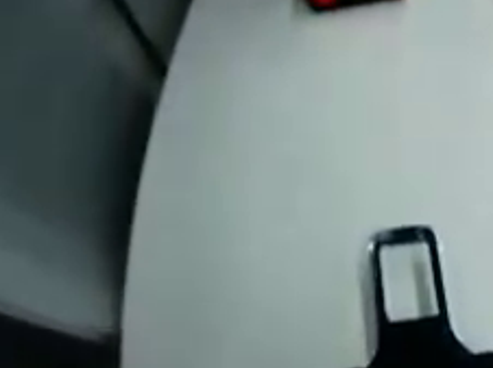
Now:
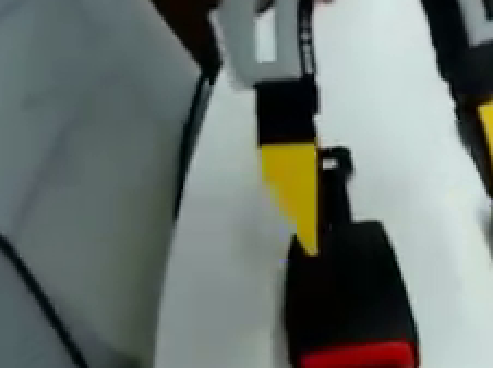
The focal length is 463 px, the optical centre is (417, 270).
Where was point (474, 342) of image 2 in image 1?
out of view
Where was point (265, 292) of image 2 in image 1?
out of view
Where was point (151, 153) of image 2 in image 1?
out of view
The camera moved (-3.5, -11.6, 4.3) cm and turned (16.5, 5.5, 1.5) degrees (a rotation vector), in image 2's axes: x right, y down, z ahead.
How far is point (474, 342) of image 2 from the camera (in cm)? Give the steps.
In image 1: out of view, so can't triangulate
Depth ≈ 20.1 cm
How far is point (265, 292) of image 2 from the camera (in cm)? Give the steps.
In image 1: out of view, so can't triangulate
Depth ≈ 21.3 cm
